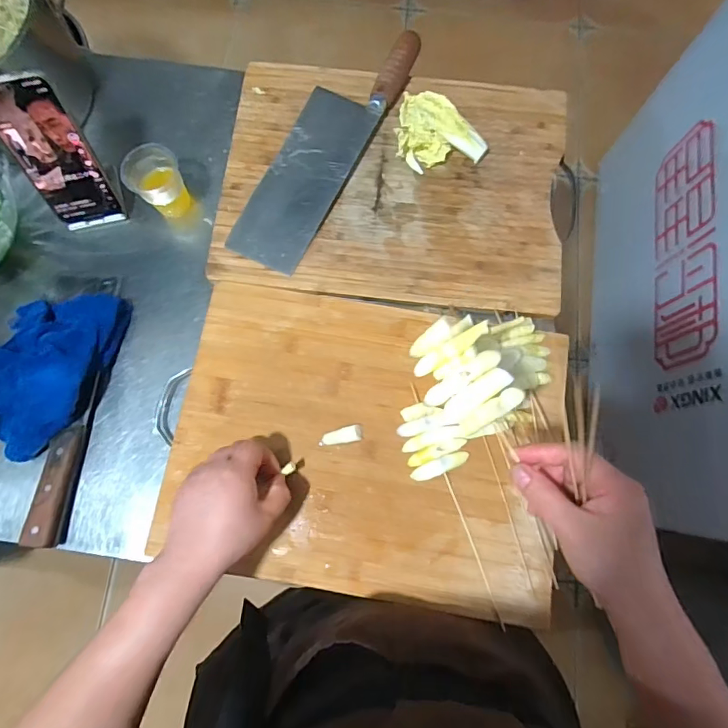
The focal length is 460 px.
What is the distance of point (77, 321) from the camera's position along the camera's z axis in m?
0.504

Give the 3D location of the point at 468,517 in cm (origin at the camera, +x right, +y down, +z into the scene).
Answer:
(10.4, 15.2, 46.1)

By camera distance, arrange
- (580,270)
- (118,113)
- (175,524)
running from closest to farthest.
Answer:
(175,524)
(118,113)
(580,270)

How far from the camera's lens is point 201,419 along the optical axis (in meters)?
0.491

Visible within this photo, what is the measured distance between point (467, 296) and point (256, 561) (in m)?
0.352

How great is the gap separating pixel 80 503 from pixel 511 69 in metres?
2.138

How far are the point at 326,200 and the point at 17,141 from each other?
32.1cm

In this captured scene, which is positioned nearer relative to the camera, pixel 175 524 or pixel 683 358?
pixel 175 524

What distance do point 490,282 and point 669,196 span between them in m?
0.807

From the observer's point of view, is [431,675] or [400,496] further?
[400,496]

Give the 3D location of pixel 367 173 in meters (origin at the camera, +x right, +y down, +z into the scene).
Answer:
(0.004, -0.229, 0.559)

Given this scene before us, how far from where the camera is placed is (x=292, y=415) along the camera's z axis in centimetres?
49.3

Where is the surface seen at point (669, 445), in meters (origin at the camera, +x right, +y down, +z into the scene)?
(0.591, 0.157, 0.898)

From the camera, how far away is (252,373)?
0.500 meters

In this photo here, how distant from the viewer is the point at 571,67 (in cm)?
189.1

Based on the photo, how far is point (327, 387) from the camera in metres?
0.495

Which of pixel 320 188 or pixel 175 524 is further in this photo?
pixel 320 188

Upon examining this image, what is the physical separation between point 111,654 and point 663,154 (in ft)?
4.565

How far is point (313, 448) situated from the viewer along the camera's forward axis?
1.578 feet

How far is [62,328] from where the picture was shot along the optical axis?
1.621 feet

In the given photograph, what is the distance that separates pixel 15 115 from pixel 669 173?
1.229m

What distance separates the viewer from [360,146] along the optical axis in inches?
21.44

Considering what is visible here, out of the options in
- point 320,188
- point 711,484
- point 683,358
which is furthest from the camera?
point 683,358
